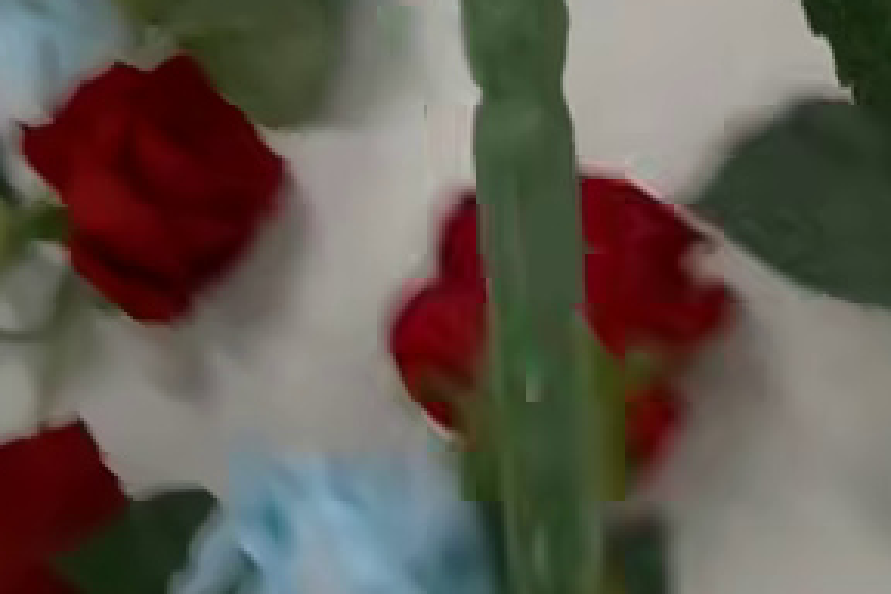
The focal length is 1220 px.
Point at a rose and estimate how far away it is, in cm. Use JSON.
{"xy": [159, 190], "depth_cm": 39.5}
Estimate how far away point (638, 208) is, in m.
0.311
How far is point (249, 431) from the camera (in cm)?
41.5
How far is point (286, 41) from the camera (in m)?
0.453
